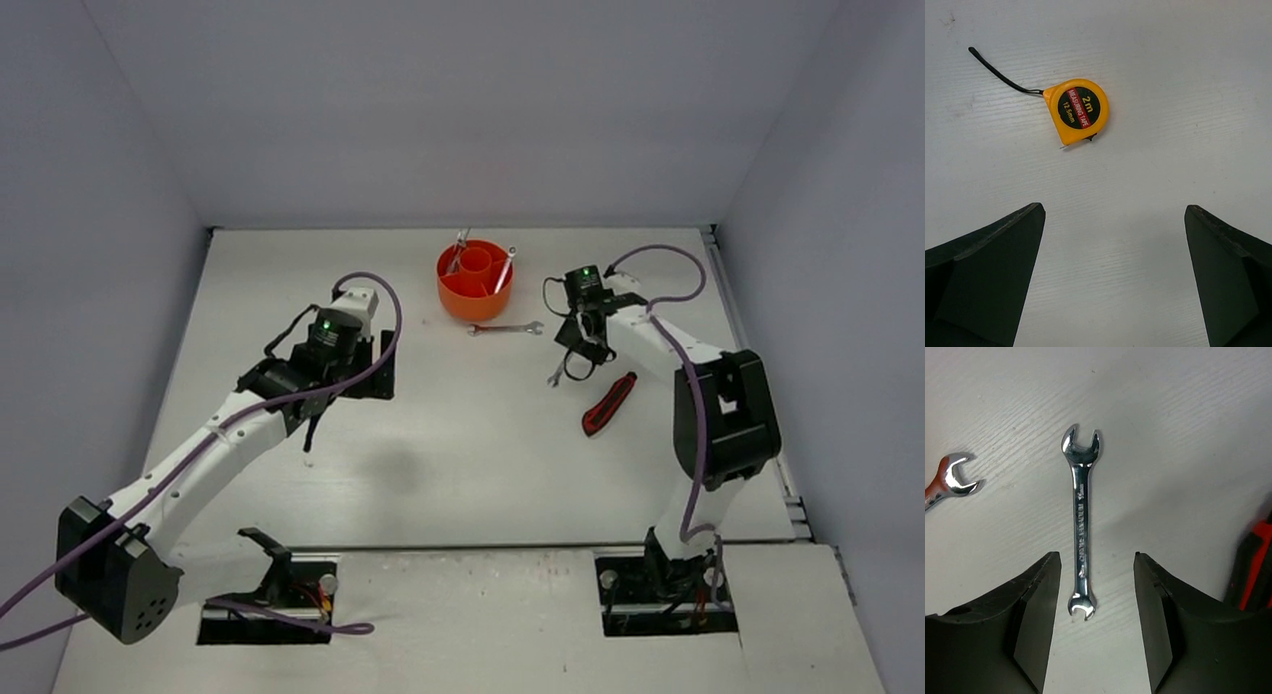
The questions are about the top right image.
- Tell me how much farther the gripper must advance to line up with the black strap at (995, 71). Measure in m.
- around 0.171 meters
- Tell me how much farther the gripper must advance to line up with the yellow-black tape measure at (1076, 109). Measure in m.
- around 0.137 meters
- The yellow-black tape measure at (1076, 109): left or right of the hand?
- left
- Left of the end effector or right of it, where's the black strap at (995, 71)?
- left
